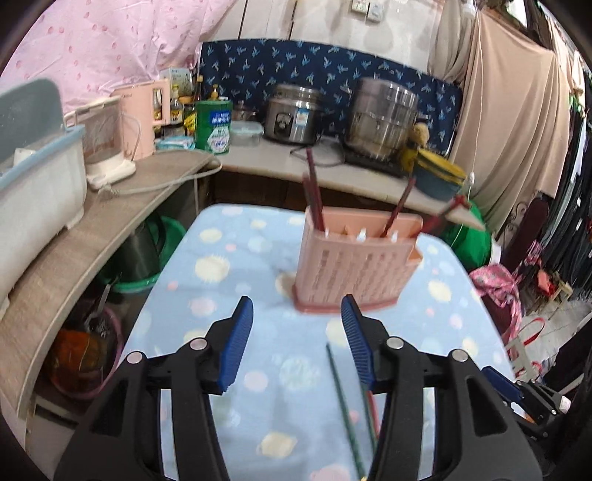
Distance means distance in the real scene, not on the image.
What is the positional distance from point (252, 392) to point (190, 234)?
13.08 inches

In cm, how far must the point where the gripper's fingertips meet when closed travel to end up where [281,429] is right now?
19.1

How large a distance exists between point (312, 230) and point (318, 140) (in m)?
0.969

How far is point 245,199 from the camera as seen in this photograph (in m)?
0.859

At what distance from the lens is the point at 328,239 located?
250 mm

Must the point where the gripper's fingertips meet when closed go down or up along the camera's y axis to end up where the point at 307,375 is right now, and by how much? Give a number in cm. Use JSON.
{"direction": "down", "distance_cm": 13.8}

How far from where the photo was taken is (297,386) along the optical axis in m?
0.241

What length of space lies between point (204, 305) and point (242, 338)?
253 millimetres

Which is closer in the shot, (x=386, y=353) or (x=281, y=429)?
(x=386, y=353)

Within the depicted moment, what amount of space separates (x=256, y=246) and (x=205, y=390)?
0.384 meters

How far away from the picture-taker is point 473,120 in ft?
2.592

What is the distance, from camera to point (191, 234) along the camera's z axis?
17.23 inches

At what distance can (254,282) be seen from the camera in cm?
36.7

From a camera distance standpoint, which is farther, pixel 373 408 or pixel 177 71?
pixel 177 71

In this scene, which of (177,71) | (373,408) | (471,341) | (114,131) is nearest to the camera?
(373,408)

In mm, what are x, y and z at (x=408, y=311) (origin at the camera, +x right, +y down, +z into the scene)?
(200, 127, 356)

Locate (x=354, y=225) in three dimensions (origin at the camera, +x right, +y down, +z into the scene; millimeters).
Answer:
(83, -21, 317)

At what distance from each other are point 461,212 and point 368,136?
1.610 ft

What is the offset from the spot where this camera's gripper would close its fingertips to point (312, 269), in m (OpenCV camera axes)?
(0.020, 0.002, 0.153)

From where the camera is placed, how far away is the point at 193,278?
350 millimetres

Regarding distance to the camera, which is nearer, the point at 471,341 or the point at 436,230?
the point at 471,341

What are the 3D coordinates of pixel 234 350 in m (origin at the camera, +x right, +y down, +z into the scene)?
(-0.024, 0.044, 0.080)

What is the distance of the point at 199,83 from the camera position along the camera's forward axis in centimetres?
83.9

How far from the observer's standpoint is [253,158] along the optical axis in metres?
0.724

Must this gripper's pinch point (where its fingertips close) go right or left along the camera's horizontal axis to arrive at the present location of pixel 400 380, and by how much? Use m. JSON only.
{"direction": "right", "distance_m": 0.032}

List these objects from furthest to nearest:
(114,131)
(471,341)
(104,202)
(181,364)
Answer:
(114,131), (104,202), (471,341), (181,364)

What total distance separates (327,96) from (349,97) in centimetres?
11.3
